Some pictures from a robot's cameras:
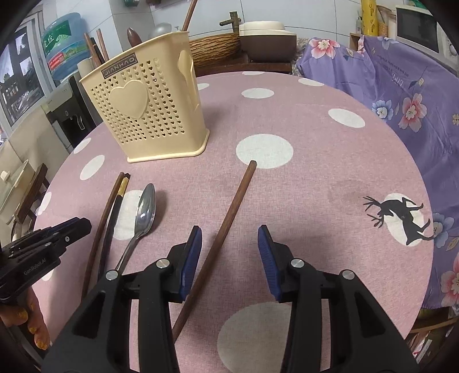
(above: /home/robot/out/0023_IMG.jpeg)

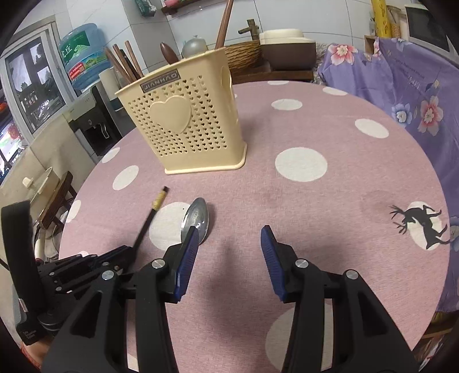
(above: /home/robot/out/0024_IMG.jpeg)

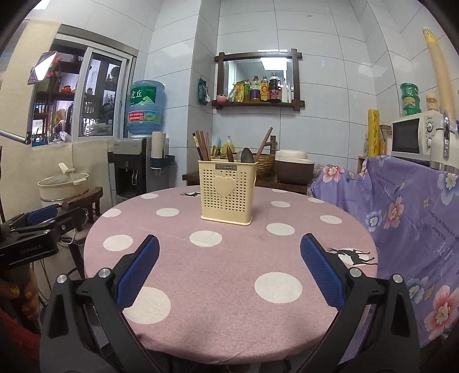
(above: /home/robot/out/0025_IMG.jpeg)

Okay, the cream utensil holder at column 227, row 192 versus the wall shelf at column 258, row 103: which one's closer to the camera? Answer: the cream utensil holder
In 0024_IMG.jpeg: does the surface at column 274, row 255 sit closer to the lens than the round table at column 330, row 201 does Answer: yep
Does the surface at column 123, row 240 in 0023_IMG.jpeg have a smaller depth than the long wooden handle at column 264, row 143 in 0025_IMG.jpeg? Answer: yep
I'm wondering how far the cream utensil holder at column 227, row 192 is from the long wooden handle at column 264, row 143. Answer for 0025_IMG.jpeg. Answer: approximately 16.5 centimetres
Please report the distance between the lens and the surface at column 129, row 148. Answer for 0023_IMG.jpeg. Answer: approximately 22.8 centimetres
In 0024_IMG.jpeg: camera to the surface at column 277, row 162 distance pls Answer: approximately 23.3 centimetres
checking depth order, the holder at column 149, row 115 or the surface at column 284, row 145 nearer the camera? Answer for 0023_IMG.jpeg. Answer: the holder at column 149, row 115
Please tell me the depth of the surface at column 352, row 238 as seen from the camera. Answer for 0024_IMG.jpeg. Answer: approximately 13.5 centimetres
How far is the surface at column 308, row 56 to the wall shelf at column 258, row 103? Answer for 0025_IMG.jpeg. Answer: approximately 67.3 centimetres
